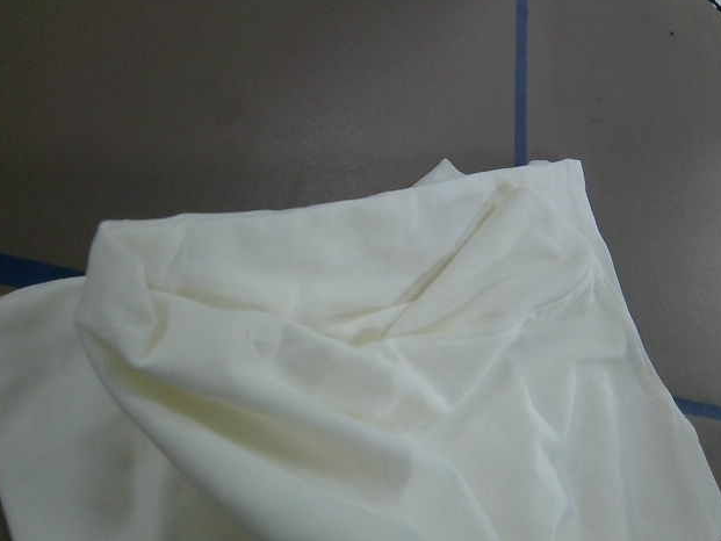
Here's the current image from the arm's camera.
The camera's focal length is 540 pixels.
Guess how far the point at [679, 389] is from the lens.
About 36.6 centimeters.
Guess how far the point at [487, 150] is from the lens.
About 31.2 centimeters.
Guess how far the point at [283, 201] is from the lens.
About 23.4 centimeters.
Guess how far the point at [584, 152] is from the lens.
About 36.4 centimeters.
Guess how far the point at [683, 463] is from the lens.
About 32.8 centimeters.
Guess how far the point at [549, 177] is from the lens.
About 31.3 centimeters.
